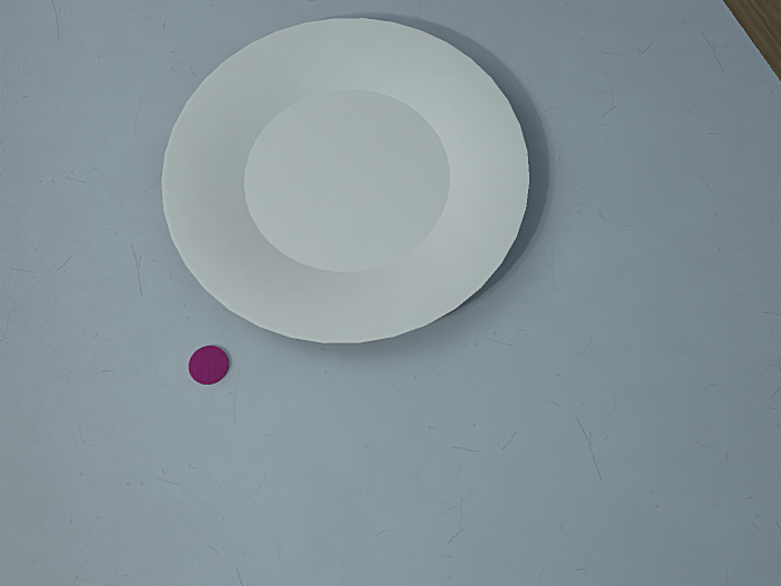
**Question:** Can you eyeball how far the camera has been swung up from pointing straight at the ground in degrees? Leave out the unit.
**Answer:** 20

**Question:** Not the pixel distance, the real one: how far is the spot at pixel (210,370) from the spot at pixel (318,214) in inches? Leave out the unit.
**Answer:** 5

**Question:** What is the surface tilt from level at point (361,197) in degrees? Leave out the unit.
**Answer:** 0

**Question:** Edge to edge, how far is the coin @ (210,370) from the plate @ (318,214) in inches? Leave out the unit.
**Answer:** 1

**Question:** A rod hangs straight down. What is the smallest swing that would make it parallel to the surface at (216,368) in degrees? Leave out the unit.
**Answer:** 90

